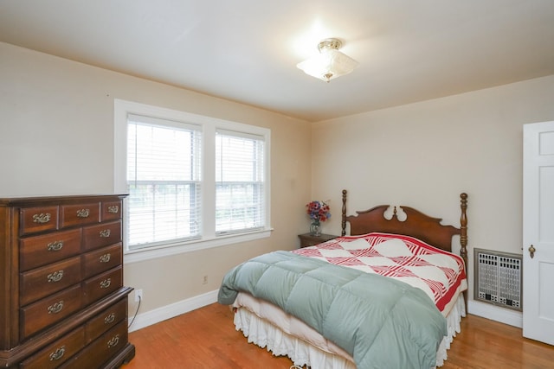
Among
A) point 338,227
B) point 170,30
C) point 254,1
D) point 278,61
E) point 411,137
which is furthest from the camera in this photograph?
point 338,227

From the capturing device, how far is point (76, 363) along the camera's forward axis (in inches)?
70.4

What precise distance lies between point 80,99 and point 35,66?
0.36 meters

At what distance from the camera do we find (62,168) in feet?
7.64

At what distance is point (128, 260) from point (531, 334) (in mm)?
3874

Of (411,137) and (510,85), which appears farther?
(411,137)

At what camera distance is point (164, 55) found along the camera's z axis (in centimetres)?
228

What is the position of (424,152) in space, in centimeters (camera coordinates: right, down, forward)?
(188, -41, 351)

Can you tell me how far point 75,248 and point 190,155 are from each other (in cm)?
161

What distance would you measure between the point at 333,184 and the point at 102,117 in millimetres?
3224

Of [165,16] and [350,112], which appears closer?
[165,16]

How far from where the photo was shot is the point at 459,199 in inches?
127

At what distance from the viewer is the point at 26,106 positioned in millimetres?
2168

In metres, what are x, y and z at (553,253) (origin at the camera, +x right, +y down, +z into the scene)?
(2.47, 0.62, 2.46)

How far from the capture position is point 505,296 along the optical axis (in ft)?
9.53

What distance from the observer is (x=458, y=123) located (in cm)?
324

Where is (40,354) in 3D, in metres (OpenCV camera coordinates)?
(-1.35, 0.97, 1.57)

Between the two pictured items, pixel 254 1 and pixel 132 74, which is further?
pixel 132 74

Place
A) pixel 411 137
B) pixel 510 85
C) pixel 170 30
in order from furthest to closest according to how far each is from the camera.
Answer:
pixel 411 137 → pixel 510 85 → pixel 170 30

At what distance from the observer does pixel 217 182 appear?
3.45 m

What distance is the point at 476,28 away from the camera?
73.4 inches

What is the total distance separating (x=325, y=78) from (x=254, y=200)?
218 cm

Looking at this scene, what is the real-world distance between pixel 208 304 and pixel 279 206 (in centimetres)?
165
